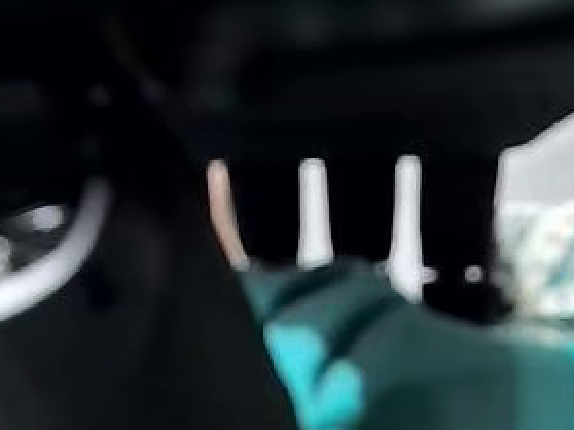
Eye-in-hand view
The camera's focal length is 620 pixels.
I'm trying to tell which is farther from the camera, pixel [278, 124] or pixel [564, 321]. Answer in a sentence.

I think pixel [564, 321].

What's the camera depth reading for pixel [342, 424]? Tell me briefly.

About 97 millimeters from the camera.

Find the distance between pixel [443, 321] and the camera. Answer in a sentence.

I'd estimate 102 millimeters.

From where this photo was taken, how far away is pixel [550, 361]? Tell me briefly.

Maybe 99 millimeters.

What's nearer the camera in this picture, pixel [237, 361] or pixel [350, 305]? Answer in a sentence.

Pixel [237, 361] is closer to the camera.

How long would a straight line from pixel [237, 361] to pixel [564, 321] be? Tell me briefly.

roughly 75 millimeters

